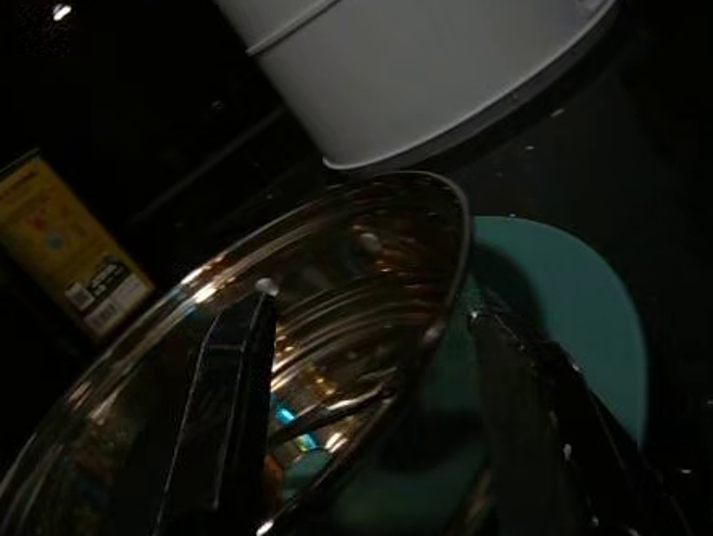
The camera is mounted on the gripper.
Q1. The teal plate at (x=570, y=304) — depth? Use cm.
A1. 17.2 centimetres

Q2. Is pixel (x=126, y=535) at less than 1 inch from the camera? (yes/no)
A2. no

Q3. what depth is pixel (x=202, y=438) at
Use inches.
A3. 3.0 inches

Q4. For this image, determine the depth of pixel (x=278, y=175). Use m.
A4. 0.606 metres

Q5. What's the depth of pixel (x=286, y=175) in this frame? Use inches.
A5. 23.3 inches

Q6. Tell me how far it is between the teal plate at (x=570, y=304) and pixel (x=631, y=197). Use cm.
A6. 8.4 centimetres

